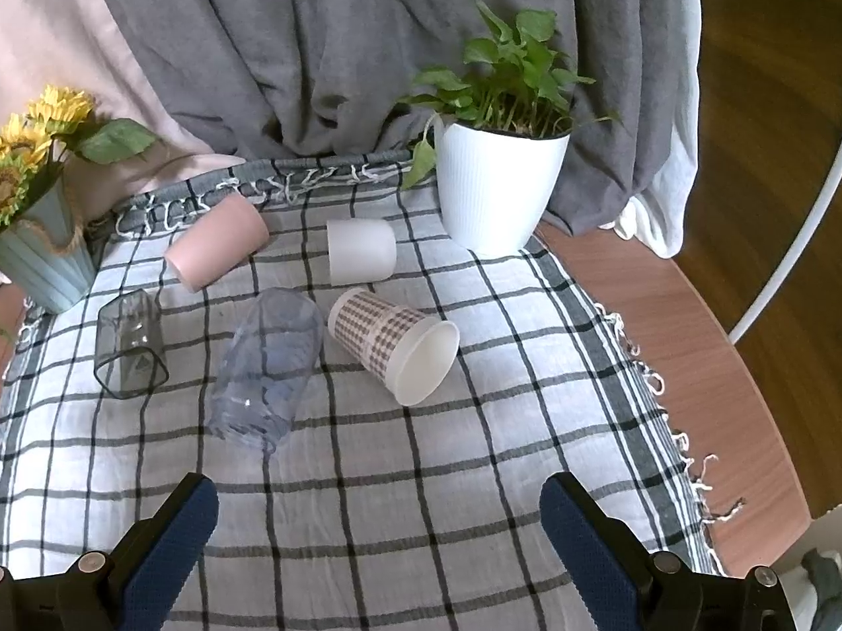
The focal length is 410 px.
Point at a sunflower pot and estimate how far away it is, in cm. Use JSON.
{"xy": [42, 251], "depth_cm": 34.3}
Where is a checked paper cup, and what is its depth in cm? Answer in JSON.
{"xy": [406, 346], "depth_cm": 28.8}
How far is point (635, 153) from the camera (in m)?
0.353
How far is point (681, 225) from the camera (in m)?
0.398
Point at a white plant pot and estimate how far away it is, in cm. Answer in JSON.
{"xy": [494, 180], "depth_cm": 34.8}
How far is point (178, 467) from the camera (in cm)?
30.5
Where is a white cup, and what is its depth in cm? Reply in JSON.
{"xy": [362, 248], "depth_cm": 37.3}
